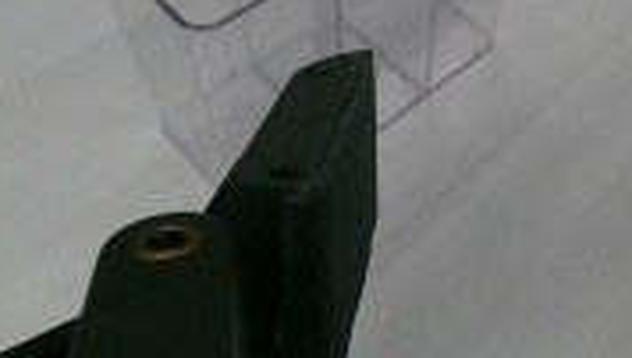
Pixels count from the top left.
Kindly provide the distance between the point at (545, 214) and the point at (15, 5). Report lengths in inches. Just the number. 9.0
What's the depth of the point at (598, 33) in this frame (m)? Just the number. 0.313
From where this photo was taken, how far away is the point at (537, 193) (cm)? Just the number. 27.7
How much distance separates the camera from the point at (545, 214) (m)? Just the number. 0.272
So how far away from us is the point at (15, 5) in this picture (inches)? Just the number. 13.3
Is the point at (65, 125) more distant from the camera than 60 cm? no
